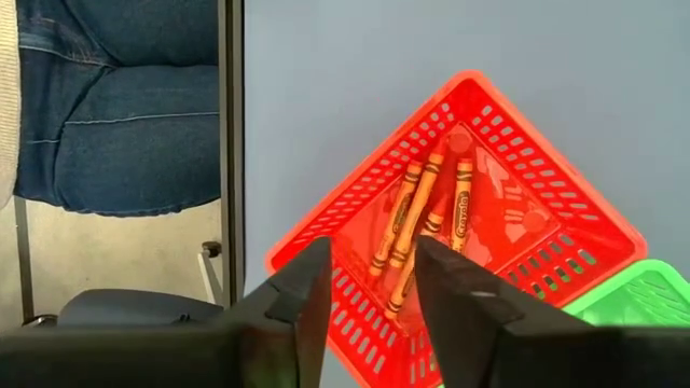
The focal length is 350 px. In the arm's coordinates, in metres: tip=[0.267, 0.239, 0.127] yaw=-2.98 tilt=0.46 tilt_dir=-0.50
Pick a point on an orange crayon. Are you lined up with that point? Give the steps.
Orange crayon: pixel (435, 219)
Where the gripper would land: (430, 206)
Offset right in the picture: about 0.003 m
Offset up in the picture: about -0.008 m
Picture right, in the arm's axes = (cos(yaw), sin(yaw)) = (cos(-2.98), sin(-2.98)) = (-0.987, -0.161)
Picture up, in the arm's axes = (-sin(yaw), cos(yaw)) = (0.161, -0.987)
Move = offset right * picture right + offset up * picture up = 0.003 * (-0.987, -0.161) + (-0.008) * (0.161, -0.987) = (-0.004, 0.007) m
Goal = tip + move = (0.267, 0.239) + (-0.004, 0.007) = (0.263, 0.246) m
Distance to move = sqrt((-0.004)^2 + 0.007^2) = 0.008 m
Lined up (within 0.02 m)? 0.008 < 0.02, so yes
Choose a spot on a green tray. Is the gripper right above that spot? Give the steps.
Green tray: pixel (640, 298)
Where the gripper would land: (430, 206)
Offset right in the picture: about 0.111 m
Offset up in the picture: about -0.042 m
Picture right, in the arm's axes = (cos(yaw), sin(yaw)) = (cos(-2.98), sin(-2.98)) = (-0.987, -0.161)
Picture up, in the arm's axes = (-sin(yaw), cos(yaw)) = (0.161, -0.987)
Move = offset right * picture right + offset up * picture up = 0.111 * (-0.987, -0.161) + (-0.042) * (0.161, -0.987) = (-0.116, 0.024) m
Goal = tip + move = (0.267, 0.239) + (-0.116, 0.024) = (0.151, 0.263) m
Distance to move = sqrt((-0.116)^2 + 0.024^2) = 0.118 m
Lined up (within 0.02 m)? 0.118 >= 0.02, so no
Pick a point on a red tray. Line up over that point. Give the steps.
Red tray: pixel (552, 238)
Where the gripper would land: (430, 206)
Offset right in the picture: about 0.069 m
Offset up in the picture: about -0.015 m
Picture right, in the arm's axes = (cos(yaw), sin(yaw)) = (cos(-2.98), sin(-2.98)) = (-0.987, -0.161)
Picture up, in the arm's axes = (-sin(yaw), cos(yaw)) = (0.161, -0.987)
Move = offset right * picture right + offset up * picture up = 0.069 * (-0.987, -0.161) + (-0.015) * (0.161, -0.987) = (-0.071, 0.004) m
Goal = tip + move = (0.267, 0.239) + (-0.071, 0.004) = (0.196, 0.243) m
Distance to move = sqrt((-0.071)^2 + 0.004^2) = 0.071 m
Lined up before moving (within 0.02 m)? 0.071 >= 0.02, so no
